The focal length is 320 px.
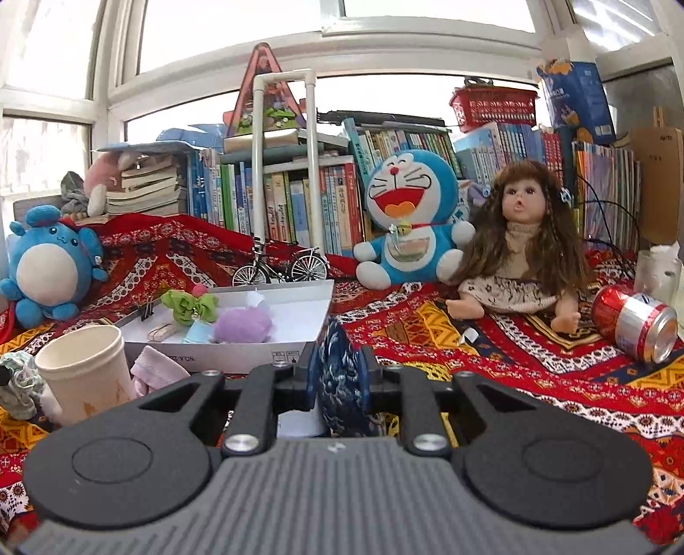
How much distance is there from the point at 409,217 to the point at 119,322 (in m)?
0.476

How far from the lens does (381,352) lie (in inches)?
13.31

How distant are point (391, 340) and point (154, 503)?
34.1 centimetres

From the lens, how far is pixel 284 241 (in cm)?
65.7

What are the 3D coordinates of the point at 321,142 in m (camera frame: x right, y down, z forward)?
(-0.040, -0.268, 0.601)

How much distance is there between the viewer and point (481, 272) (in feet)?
1.375

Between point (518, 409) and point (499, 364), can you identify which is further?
point (499, 364)

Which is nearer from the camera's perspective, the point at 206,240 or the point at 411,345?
the point at 411,345

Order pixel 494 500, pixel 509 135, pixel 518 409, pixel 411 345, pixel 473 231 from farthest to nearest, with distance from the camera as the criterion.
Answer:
pixel 509 135
pixel 473 231
pixel 411 345
pixel 518 409
pixel 494 500

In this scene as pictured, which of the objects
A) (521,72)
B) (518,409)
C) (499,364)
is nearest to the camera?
(518,409)

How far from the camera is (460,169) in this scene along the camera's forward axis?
65.2cm

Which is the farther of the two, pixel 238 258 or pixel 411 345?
pixel 238 258

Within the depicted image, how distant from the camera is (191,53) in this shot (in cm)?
73.6

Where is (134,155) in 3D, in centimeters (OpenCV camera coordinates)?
(-44.4, -26.1, 54.9)

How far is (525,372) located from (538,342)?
70mm

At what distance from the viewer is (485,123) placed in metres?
0.620

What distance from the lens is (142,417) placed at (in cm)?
5.8

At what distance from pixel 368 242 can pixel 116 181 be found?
57.3cm

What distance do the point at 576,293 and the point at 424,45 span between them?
723mm

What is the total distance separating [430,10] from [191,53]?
28.57 inches

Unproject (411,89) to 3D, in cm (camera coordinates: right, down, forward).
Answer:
(18.8, -50.2, 74.1)

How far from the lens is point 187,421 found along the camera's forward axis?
6.1 cm

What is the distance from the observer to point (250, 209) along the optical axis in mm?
635
